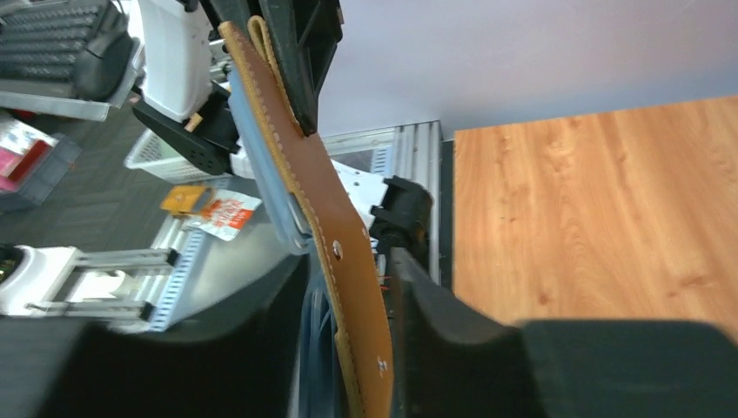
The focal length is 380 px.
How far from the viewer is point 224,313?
0.265ft

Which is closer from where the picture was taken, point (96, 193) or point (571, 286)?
point (571, 286)

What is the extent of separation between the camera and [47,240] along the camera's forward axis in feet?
8.034

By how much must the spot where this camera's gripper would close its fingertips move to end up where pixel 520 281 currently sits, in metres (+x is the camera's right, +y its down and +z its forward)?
(0.216, 0.082, 0.356)

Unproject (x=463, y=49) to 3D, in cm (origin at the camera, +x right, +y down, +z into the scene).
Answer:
(16.4, -26.3, 62.3)

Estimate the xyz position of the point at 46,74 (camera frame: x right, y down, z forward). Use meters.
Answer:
(-0.433, -0.180, 0.504)

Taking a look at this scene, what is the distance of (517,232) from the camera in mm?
552

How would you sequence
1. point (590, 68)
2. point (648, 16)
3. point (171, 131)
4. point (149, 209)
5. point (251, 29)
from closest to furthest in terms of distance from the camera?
point (251, 29), point (171, 131), point (648, 16), point (590, 68), point (149, 209)

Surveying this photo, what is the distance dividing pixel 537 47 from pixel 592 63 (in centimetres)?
9.6

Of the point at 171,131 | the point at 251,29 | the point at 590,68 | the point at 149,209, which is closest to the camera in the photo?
the point at 251,29

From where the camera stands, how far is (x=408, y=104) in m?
0.728

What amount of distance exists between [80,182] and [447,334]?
3.491 metres

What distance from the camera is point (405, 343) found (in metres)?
0.094

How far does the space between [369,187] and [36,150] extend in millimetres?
3495

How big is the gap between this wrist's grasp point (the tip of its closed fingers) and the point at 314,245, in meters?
0.041

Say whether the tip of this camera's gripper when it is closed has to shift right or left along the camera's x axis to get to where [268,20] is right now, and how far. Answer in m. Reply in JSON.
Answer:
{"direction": "left", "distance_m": 0.036}

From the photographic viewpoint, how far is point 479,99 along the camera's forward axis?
0.696 meters

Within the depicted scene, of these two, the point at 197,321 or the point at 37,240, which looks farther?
the point at 37,240

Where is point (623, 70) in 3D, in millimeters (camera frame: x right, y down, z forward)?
(425, -225, 610)

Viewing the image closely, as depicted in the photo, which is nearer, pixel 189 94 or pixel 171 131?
pixel 189 94

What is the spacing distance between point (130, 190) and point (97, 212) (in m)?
0.258

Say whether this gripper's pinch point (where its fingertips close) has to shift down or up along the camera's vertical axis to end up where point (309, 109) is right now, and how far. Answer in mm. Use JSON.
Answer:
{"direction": "up", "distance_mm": 63}

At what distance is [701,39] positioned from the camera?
1.835ft

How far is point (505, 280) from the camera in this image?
512mm

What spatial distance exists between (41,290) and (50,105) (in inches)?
17.59

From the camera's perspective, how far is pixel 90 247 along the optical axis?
7.383ft

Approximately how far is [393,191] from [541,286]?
9.18 inches
